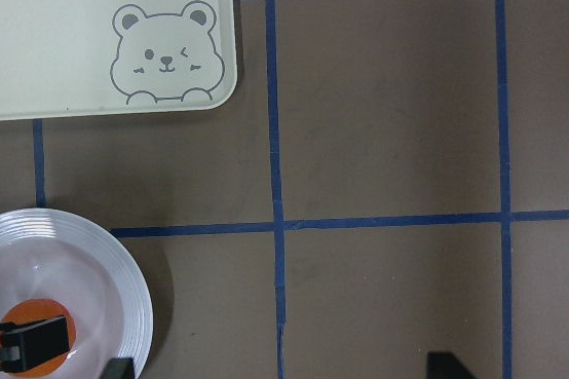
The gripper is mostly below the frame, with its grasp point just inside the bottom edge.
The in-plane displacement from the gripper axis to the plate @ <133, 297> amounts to 4.7 in left and 3.1 in down.
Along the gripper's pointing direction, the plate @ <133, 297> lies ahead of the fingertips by 11.8 in.
